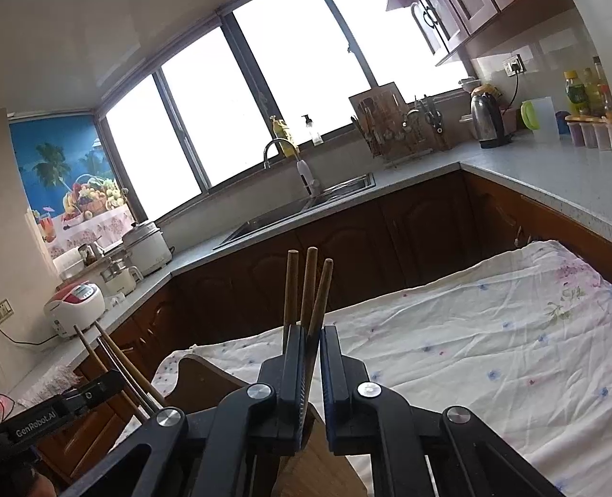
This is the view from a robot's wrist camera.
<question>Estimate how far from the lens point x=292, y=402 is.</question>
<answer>Point x=292, y=402 sits about 7.4 cm away.</answer>
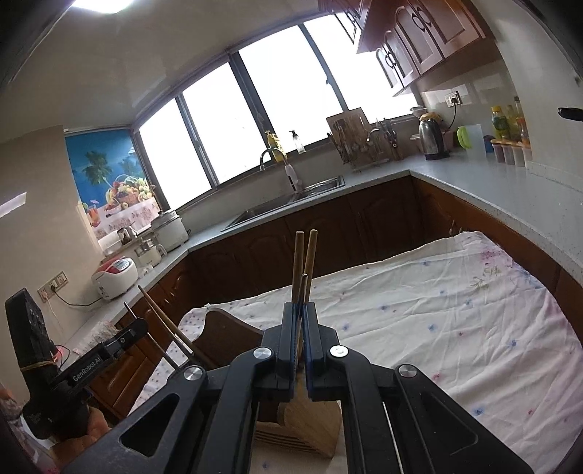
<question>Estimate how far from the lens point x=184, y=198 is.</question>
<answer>Point x=184, y=198 sits about 206.5 cm away.</answer>
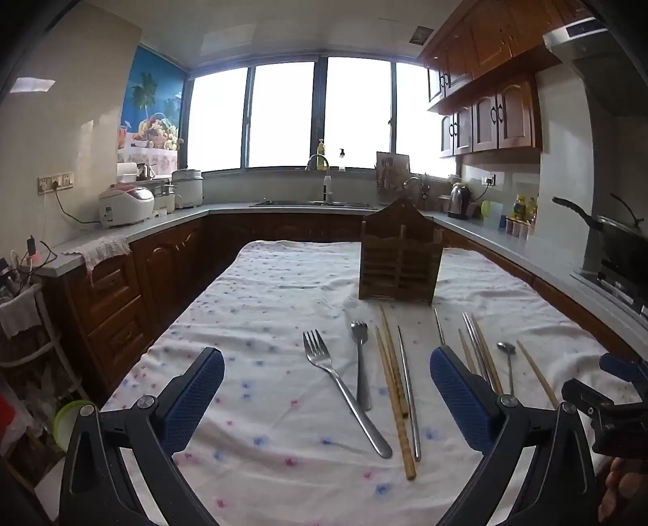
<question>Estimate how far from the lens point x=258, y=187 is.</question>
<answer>Point x=258, y=187 sits about 197.7 cm away.</answer>
